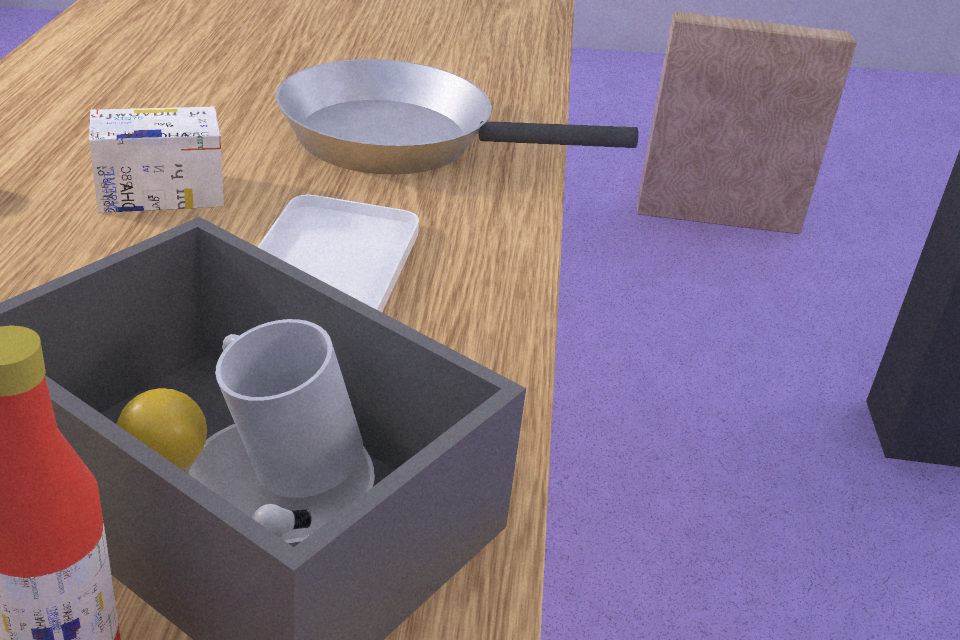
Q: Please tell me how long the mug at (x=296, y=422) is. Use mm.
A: Approximately 115 millimetres.
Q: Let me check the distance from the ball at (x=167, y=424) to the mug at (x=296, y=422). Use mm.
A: Approximately 84 millimetres.
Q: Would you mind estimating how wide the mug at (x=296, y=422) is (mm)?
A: Approximately 71 millimetres.
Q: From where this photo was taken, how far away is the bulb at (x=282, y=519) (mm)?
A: Approximately 657 millimetres.
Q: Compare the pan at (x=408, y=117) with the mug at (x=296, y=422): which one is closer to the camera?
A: The mug.
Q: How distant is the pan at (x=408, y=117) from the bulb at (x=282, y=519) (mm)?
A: Approximately 710 millimetres.
